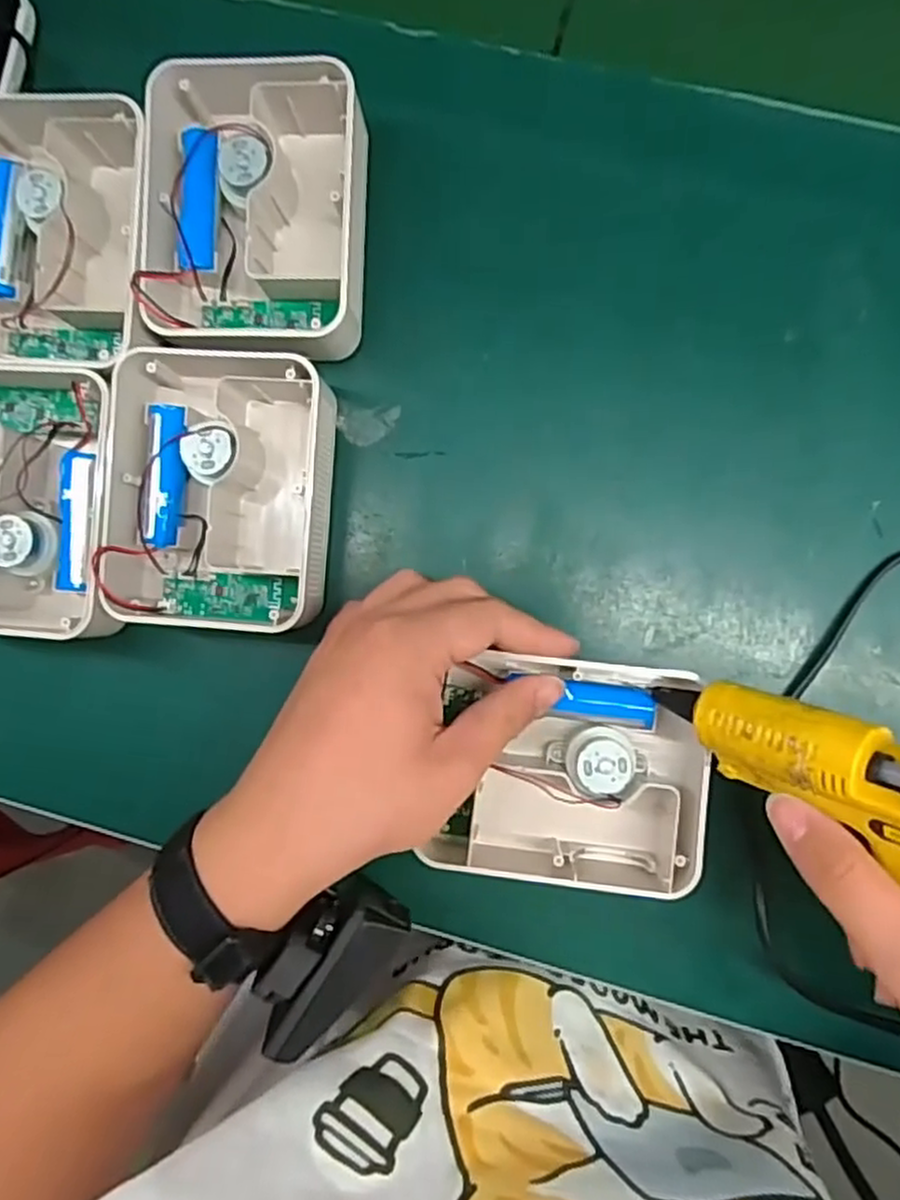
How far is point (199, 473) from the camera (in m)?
0.332
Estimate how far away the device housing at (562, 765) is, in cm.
33.6
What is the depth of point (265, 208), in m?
0.332
